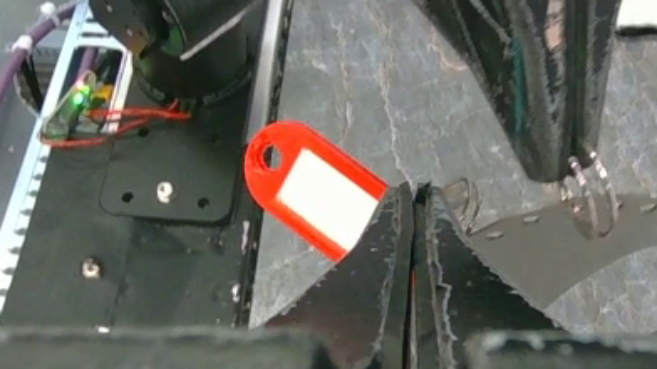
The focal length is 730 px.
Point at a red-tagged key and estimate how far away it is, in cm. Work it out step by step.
Location: (319, 192)
Opposite edges: (281, 220), (336, 148)
Apparent size = √((336 - 281)² + (220 - 148)²) = 91 px
Actual size ≈ 2.0 cm
Depth = focal length × actual size / apparent size = 730 × 2.0 / 91 = 16.0 cm
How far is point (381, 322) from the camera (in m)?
0.079
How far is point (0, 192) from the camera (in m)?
0.385
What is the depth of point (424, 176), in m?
0.425
